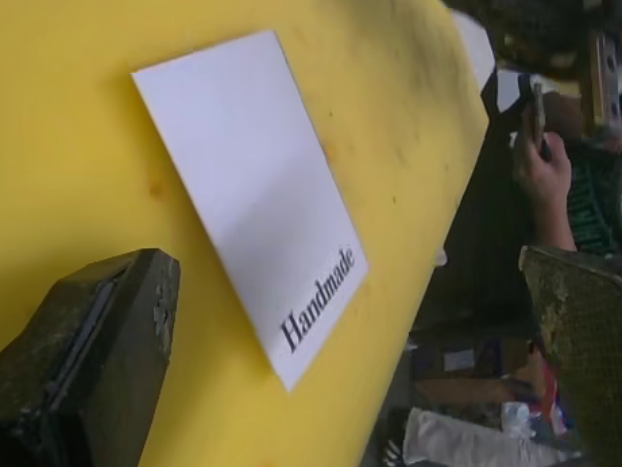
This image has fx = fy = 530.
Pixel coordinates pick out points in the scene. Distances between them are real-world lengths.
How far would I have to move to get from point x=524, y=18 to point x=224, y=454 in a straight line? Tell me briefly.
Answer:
Around 7.3 inches.
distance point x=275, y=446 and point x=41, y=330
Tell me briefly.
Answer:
Estimated: 3.4 inches.
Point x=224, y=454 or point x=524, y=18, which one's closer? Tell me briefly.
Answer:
Should be point x=224, y=454.
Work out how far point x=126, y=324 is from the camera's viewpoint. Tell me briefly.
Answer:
Looks like 2.8 inches.
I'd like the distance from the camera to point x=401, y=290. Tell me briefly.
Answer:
8.9 inches.
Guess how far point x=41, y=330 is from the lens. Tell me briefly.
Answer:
It's roughly 2.7 inches from the lens.
